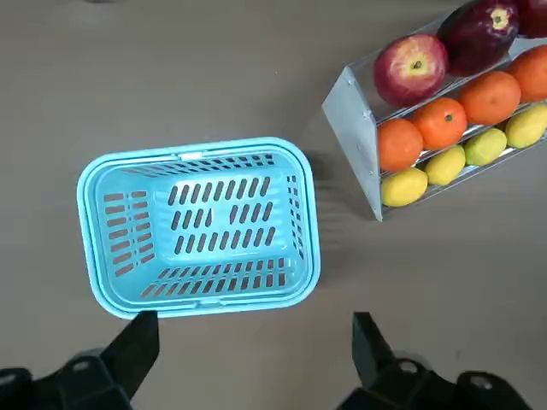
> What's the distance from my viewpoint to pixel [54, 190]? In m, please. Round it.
The estimated depth of pixel [54, 190] from the camera is 0.63 meters.
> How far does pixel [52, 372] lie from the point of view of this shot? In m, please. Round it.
From the lens, pixel [52, 372] is about 0.66 meters away.
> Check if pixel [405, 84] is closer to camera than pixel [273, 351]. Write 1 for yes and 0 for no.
1
